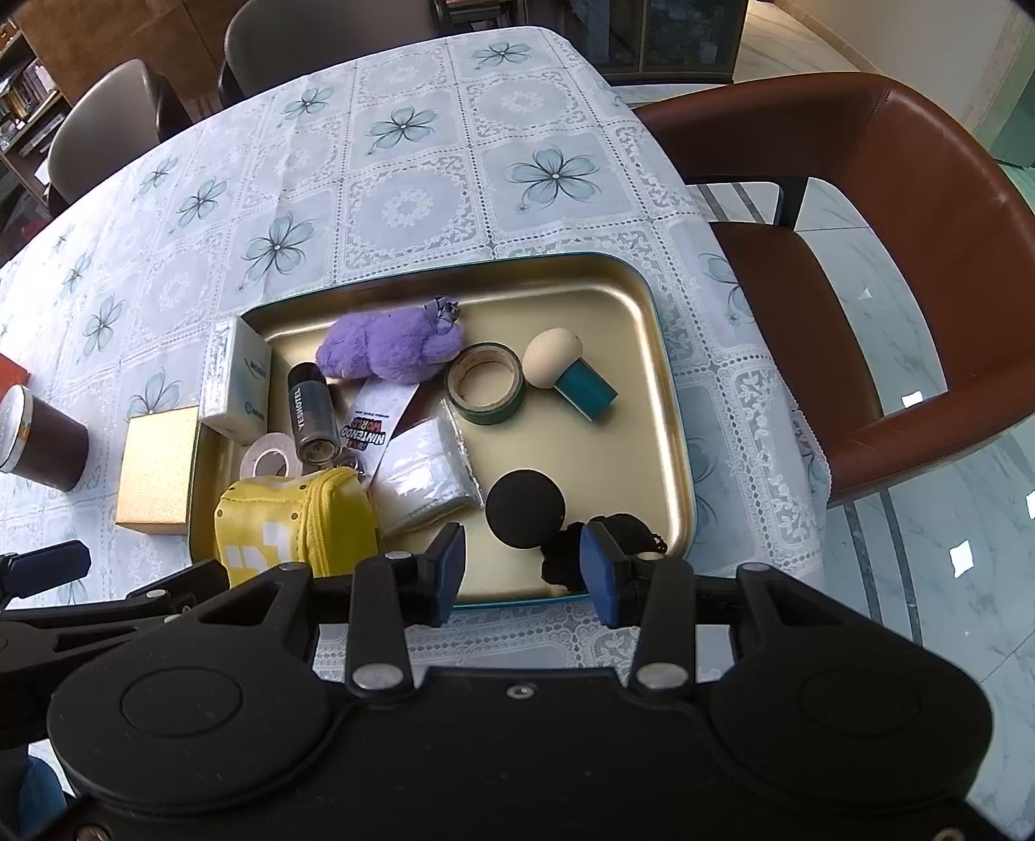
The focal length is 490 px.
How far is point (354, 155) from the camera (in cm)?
40.8
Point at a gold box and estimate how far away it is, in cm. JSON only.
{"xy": [156, 477], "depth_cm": 26.5}
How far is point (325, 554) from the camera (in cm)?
19.2
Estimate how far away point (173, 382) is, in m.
0.333
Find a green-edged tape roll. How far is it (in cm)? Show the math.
Pixel: (486, 351)
Edges: (475, 343), (493, 423)
Size in the image = sqrt((493 - 475)^2 + (423 - 343)^2) = 82 px
Actual size ≈ 5.2 cm
Depth = focal length * actual size / size in the image = 490 * 5.2 / 82 = 31.1 cm
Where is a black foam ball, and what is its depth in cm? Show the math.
Pixel: (526, 503)
Edges: (491, 531), (556, 485)
Size in the image = sqrt((556 - 491)^2 + (531 - 485)^2) = 80 px
Actual size ≈ 3.8 cm
Depth = focal length * actual size / size in the image = 490 * 3.8 / 80 = 23.3 cm
